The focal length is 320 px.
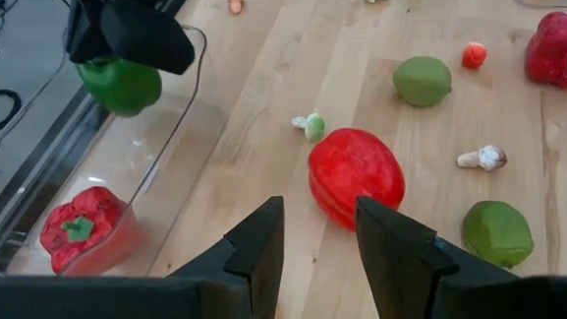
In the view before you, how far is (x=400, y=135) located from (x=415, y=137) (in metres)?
0.015

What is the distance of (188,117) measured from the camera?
1.280 ft

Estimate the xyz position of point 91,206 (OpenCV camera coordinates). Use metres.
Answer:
(-0.158, 0.039, 0.265)

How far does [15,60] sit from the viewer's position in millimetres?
1911

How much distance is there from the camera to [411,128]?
0.340m

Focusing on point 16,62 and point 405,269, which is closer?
point 405,269

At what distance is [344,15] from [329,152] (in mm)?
264

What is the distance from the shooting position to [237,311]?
0.176ft

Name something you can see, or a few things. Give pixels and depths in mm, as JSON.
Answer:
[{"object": "green pepper", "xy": [122, 86], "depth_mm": 304}]

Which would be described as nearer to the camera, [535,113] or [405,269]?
[405,269]

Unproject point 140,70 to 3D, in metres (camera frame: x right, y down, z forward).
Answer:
(-0.137, -0.085, 0.307)

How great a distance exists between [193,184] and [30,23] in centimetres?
248.3

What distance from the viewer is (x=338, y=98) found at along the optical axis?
1.221ft

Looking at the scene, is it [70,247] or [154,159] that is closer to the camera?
[70,247]

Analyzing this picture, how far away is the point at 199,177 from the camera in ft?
1.144

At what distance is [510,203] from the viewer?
0.944 feet

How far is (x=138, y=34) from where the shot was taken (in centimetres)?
21.3

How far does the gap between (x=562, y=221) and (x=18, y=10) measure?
2962 mm
